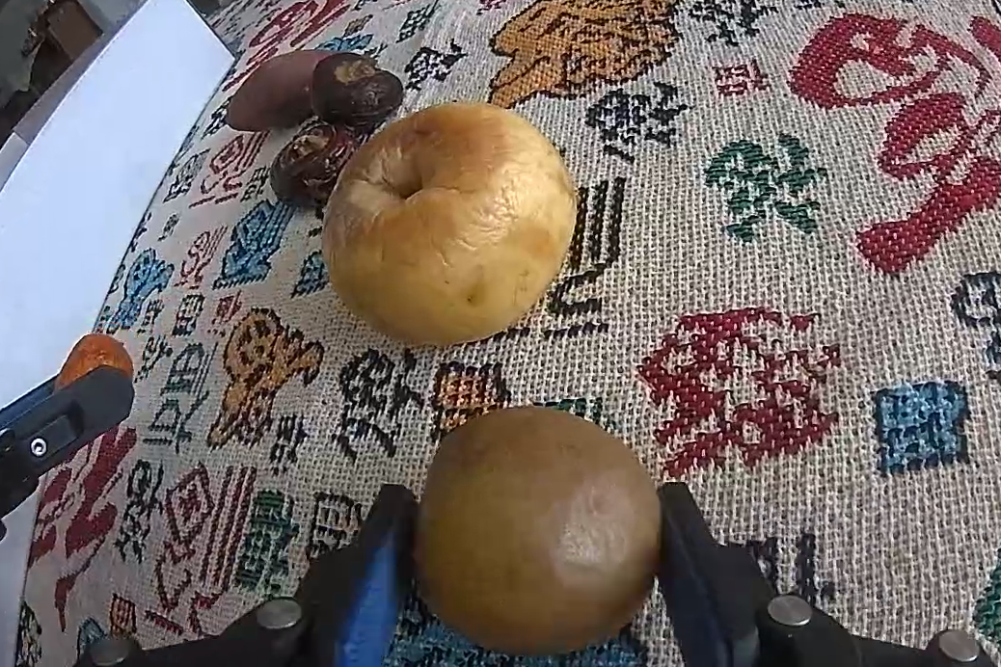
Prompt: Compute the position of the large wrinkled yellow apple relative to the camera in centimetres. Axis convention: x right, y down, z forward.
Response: (-1.7, -2.7, 12.9)

